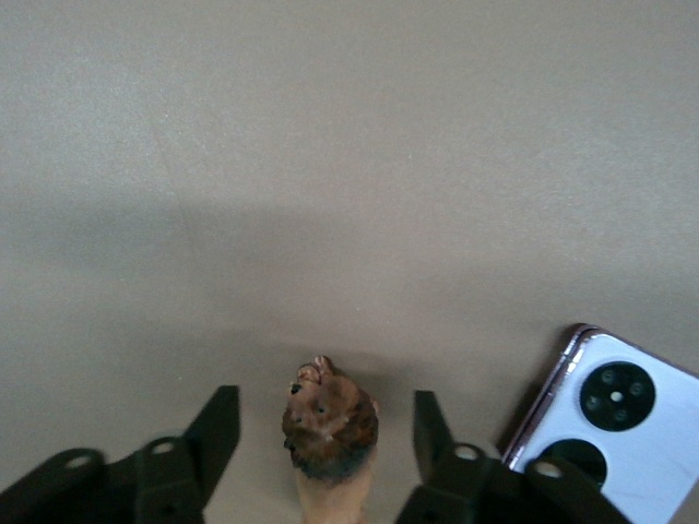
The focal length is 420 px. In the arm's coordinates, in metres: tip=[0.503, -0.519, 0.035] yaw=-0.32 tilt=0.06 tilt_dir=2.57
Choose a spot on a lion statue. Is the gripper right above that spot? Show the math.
Lion statue: pixel (331, 426)
Going straight down, the gripper lands at: (326, 426)
Error right in the picture ≈ 0.005 m
Error up in the picture ≈ 0.011 m
Picture right, in the arm's axes = (cos(yaw), sin(yaw)) = (cos(-0.32), sin(-0.32)) = (0.949, -0.315)
Picture up, in the arm's axes = (-sin(yaw), cos(yaw)) = (0.315, 0.949)
Move = error right * picture right + error up * picture up = 0.005 * (0.949, -0.315) + 0.011 * (0.315, 0.949) = (0.008, 0.009) m
Goal = tip + move = (0.503, -0.519) + (0.008, 0.009) = (0.511, -0.510) m
Distance to move = sqrt(0.008^2 + 0.009^2) = 0.012 m
Lined up (within 0.02 m)? 0.012 < 0.02, so yes
